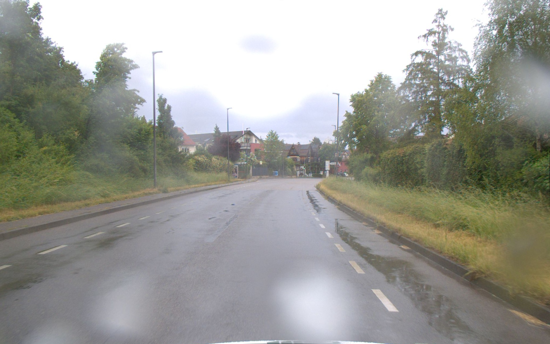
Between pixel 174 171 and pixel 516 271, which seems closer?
pixel 516 271

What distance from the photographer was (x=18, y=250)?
28.1ft

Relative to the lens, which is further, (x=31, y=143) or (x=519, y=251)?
(x=31, y=143)

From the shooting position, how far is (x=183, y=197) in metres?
25.2

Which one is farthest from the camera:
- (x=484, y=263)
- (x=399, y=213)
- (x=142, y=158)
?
(x=142, y=158)

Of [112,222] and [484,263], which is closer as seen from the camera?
[484,263]

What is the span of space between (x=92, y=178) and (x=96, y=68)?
22.0 ft

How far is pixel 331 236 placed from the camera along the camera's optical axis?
11.2 m

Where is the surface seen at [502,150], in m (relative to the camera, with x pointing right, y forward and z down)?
(7.31, 15.15, -0.58)

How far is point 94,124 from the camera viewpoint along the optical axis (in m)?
26.4

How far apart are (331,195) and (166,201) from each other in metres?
10.1

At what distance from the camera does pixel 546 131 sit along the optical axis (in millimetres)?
16922

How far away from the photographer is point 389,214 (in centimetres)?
1365

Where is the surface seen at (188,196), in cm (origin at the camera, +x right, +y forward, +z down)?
(-517, 2612, 145)

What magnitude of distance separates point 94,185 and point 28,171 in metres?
4.21

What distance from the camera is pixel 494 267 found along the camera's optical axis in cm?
637

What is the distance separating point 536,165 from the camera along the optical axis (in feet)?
41.4

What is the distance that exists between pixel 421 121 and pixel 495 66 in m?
17.9

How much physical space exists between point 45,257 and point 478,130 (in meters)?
14.1

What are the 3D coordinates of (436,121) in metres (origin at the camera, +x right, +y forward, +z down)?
(11.02, 32.39, -3.19)

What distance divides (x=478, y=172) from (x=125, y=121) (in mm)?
18715

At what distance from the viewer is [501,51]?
1440 cm

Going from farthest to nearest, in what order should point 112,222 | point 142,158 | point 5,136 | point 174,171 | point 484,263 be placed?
point 174,171
point 142,158
point 5,136
point 112,222
point 484,263
